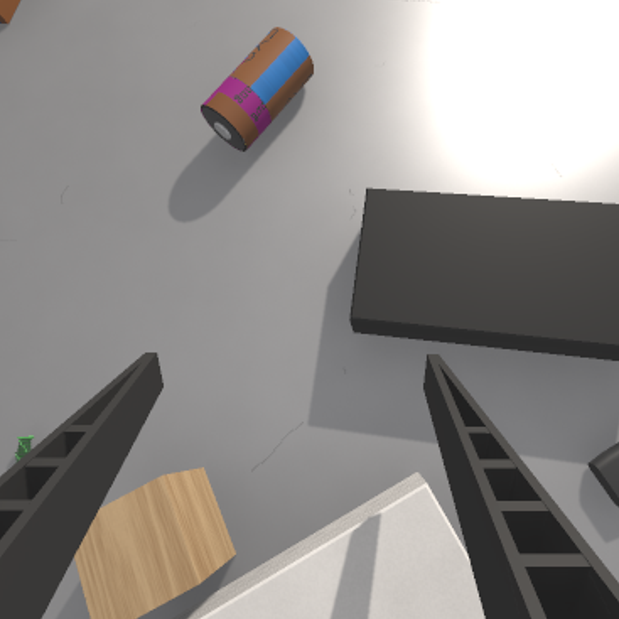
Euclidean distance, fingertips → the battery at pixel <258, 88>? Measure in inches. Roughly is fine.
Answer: 5
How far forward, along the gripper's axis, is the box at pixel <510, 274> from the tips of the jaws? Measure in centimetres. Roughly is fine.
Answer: 5
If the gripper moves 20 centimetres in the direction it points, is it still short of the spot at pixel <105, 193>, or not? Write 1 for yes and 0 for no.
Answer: 0
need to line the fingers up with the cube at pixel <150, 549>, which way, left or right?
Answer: left
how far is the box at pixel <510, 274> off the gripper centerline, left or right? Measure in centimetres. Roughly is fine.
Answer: 7 right
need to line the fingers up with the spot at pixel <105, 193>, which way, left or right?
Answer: left
